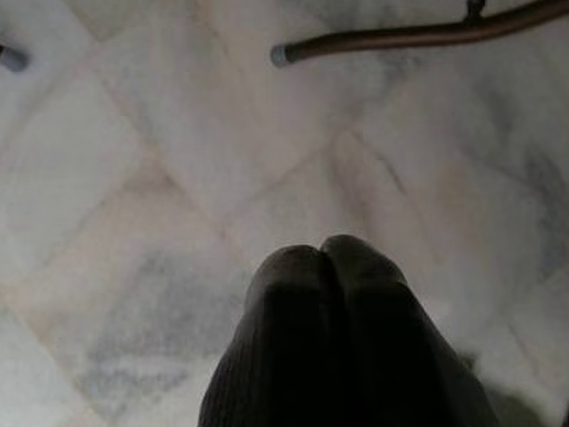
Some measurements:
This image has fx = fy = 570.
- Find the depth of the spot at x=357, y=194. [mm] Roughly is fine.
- I'd say 648 mm.
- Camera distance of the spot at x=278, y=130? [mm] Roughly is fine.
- Close to 661 mm.
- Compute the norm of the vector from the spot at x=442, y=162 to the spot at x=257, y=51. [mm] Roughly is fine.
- roughly 254 mm
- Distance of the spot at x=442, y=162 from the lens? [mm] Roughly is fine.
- About 647 mm.
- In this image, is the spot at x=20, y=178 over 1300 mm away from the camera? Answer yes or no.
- No.
